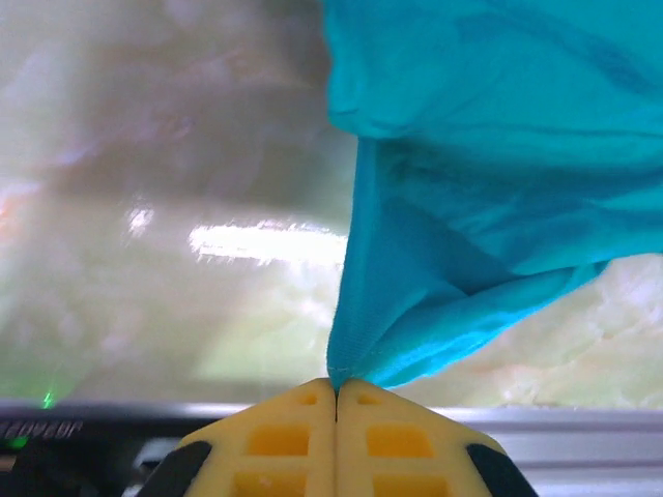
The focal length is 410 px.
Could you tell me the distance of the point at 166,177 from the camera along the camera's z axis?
0.135 meters

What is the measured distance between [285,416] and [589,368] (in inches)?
7.70

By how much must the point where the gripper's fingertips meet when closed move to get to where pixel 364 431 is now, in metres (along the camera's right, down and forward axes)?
(0.004, 0.001, -0.027)

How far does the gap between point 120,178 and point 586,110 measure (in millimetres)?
170

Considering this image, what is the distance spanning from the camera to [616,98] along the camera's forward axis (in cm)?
15.3

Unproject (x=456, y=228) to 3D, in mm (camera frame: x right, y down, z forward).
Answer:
(48, -8, 157)

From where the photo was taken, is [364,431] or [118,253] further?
[118,253]

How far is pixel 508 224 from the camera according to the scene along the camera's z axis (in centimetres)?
16.0

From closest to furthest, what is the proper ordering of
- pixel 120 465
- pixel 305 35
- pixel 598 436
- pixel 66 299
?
pixel 305 35 → pixel 66 299 → pixel 120 465 → pixel 598 436

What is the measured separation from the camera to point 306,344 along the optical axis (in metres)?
0.171

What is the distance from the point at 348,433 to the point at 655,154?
0.570ft

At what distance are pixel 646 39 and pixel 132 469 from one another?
266 millimetres

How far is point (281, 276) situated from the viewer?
157 millimetres

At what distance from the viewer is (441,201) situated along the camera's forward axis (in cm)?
15.5

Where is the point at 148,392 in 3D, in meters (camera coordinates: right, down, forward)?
(-0.077, 0.061, 0.169)

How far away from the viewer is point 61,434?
0.546ft

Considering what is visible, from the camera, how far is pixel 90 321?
152 millimetres

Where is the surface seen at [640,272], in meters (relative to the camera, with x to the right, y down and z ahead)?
(0.142, 0.011, 0.185)

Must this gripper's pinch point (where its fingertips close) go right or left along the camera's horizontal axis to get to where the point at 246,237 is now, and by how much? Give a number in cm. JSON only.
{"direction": "left", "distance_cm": 3.2}

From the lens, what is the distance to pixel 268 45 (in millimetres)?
124

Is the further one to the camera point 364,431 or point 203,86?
point 203,86

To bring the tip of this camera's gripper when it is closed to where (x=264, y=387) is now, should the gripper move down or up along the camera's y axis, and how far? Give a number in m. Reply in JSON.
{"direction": "down", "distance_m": 0.031}

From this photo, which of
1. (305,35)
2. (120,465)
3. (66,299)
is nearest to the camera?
(305,35)

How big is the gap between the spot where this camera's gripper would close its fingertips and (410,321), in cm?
5.4

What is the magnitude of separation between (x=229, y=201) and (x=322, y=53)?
0.057 metres

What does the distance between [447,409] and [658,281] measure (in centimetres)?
11.6

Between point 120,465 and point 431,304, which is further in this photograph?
point 120,465
